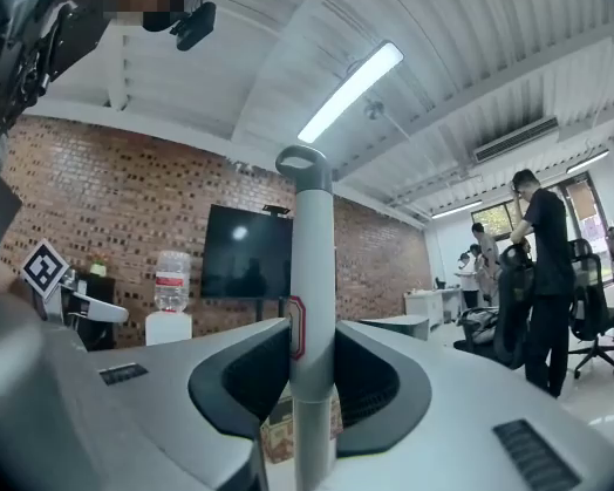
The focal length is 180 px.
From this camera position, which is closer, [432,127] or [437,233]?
[432,127]

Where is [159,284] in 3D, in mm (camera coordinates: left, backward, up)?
(1081, -1105, -310)

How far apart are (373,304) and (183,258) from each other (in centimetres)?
280.9

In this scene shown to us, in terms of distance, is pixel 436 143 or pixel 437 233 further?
pixel 437 233

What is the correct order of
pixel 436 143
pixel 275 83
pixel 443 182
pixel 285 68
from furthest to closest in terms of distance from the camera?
1. pixel 443 182
2. pixel 436 143
3. pixel 275 83
4. pixel 285 68

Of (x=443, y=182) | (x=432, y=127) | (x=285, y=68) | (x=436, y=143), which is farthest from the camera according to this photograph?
(x=443, y=182)

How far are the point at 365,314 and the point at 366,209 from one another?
1915mm

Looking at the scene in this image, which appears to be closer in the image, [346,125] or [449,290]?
[346,125]

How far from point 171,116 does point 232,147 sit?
0.977 m

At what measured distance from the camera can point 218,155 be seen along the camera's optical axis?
1832 mm

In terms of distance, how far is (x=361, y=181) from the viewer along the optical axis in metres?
3.223

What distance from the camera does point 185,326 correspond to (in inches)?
43.62

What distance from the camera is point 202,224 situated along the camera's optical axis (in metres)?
1.654

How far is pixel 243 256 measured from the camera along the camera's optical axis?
4.737 ft

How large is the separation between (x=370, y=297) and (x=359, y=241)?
960mm

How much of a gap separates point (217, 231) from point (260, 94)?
1570 mm

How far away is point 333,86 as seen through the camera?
4.700 feet

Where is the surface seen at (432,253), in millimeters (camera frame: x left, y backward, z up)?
(-3702, -4575, -319)

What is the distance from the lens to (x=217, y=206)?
1.383 meters

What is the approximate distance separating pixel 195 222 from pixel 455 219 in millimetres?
5887

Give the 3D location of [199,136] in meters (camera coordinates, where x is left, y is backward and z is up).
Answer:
(1.315, -1.722, 1.278)

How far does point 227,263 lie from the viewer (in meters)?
1.366

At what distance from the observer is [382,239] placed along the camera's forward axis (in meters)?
3.383
